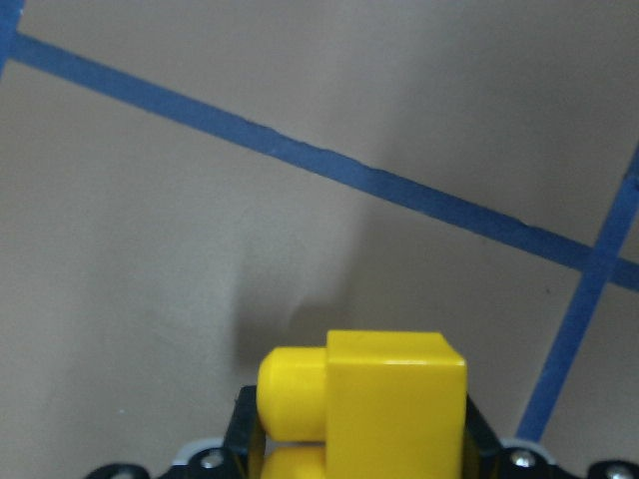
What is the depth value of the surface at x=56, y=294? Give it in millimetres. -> About 178 mm
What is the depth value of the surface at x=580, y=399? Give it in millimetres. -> About 180 mm
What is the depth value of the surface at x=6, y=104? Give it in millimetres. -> About 173 mm
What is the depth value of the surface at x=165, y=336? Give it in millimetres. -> About 179 mm
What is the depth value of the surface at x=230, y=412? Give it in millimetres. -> About 181 mm
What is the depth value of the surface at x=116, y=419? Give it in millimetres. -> About 181 mm
